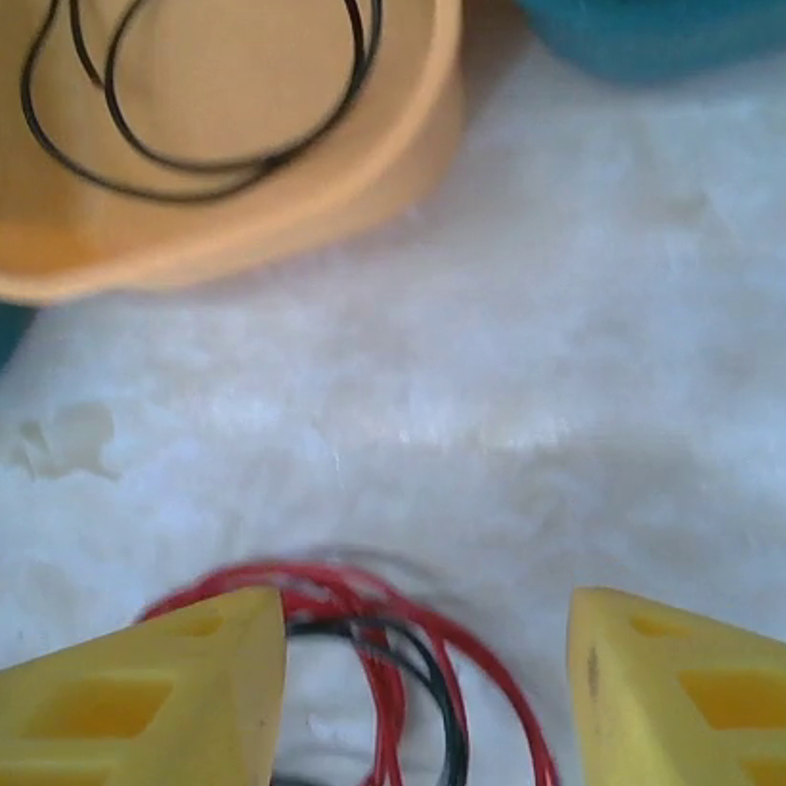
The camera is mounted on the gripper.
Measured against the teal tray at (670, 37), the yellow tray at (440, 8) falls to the left in the image.
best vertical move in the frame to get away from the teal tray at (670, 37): down
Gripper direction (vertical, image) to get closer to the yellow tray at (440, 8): up.
